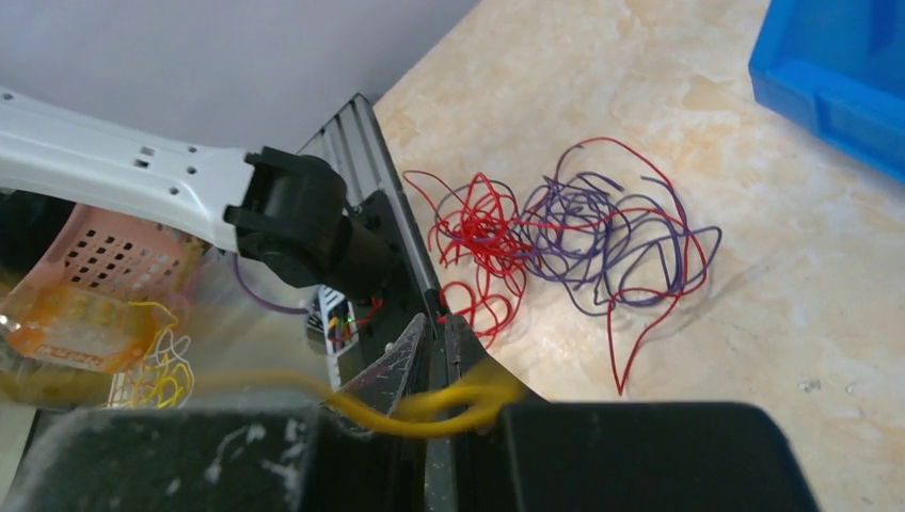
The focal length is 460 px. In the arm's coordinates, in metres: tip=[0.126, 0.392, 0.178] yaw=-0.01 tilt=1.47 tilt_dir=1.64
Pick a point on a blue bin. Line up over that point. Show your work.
Blue bin: pixel (827, 58)
Going straight down, the gripper lands at: (612, 424)
Gap right in the image: about 0.162 m
Gap up in the image: about 0.161 m
Image right, in the arm's axes = (cos(yaw), sin(yaw)) = (cos(-0.01), sin(-0.01)) = (1.000, -0.010)
Image up, in the arm's axes = (-sin(yaw), cos(yaw)) = (0.010, 1.000)
Move = gap right * image right + gap up * image up = 0.162 * (1.000, -0.010) + 0.161 * (0.010, 1.000) = (0.164, 0.159) m
New position = tip + move = (0.126, 0.392) + (0.164, 0.159) = (0.290, 0.551) m
Distance to move = sqrt(0.164^2 + 0.159^2) = 0.228 m
Already lined up (within 0.02 m)? 0.228 >= 0.02, so no
